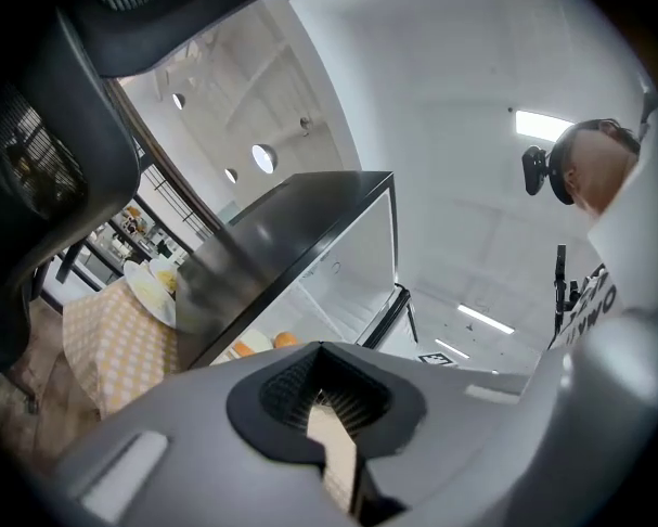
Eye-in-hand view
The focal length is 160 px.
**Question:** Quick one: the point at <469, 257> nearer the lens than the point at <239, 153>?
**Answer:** Yep

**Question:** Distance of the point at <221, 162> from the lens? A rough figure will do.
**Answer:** 3.6m

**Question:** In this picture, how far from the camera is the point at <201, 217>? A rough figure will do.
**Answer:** 0.7m

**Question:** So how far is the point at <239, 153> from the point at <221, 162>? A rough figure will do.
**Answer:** 0.6m

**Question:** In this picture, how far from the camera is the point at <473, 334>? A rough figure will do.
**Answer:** 3.6m

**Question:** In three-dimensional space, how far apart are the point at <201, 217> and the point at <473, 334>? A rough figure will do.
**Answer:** 6.0m

